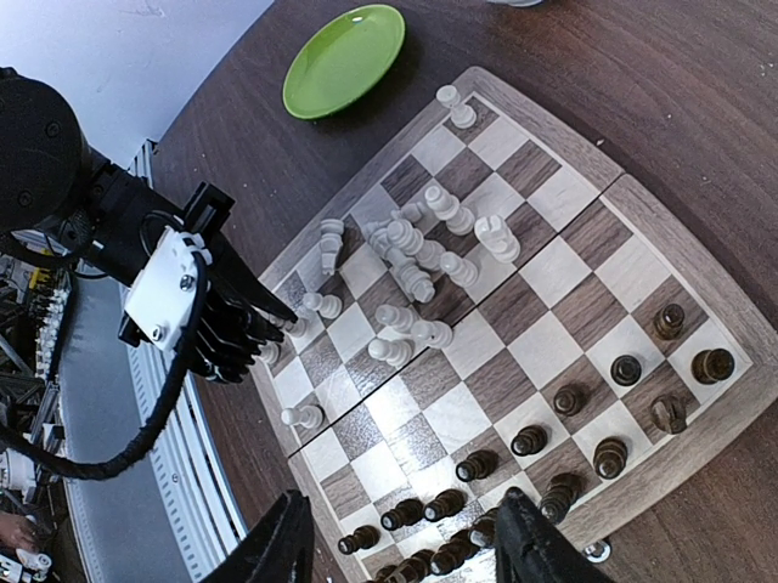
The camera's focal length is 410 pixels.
[request] gripper axis vs the white pawn located at (328, 306): inside 4 cm? True or false?
[reply] false
[request] the round green plate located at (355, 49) relative to the jaws, all three axes please
I need it in cm.
[reply] left 4 cm, then up 16 cm, then forward 38 cm
[request] What's the distance from the claw tips to the chequered wooden board located at (543, 322)? I need it in cm.
[reply] 14 cm
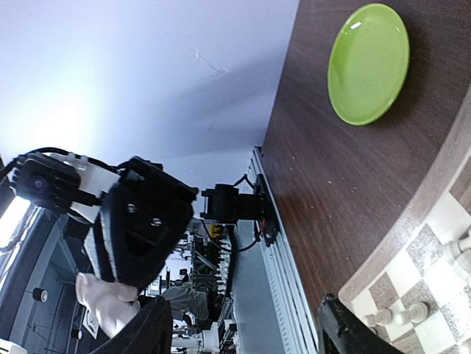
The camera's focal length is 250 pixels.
[request] the white pawn located at (416, 313) relative to the jaws, all three axes please
I need it in cm.
[reply] right 13 cm, then down 6 cm, then forward 2 cm
[request] What's the distance from the claw tips to the chequered wooden board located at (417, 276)? I need it in cm.
[reply] 15 cm
